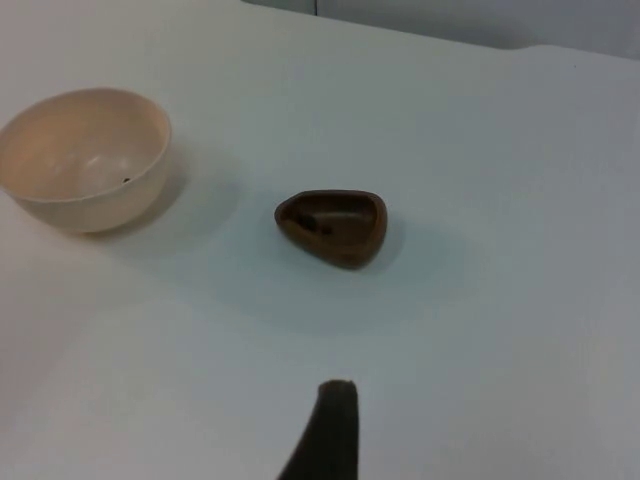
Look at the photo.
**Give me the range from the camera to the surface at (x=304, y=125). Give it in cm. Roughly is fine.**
62 cm

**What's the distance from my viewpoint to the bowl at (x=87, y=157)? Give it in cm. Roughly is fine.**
57 cm

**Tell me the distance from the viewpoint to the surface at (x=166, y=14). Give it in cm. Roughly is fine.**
77 cm

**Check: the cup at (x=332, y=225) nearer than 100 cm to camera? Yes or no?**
yes

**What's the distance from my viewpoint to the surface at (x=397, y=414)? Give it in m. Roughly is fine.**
0.41 m

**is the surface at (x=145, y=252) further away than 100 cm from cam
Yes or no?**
no

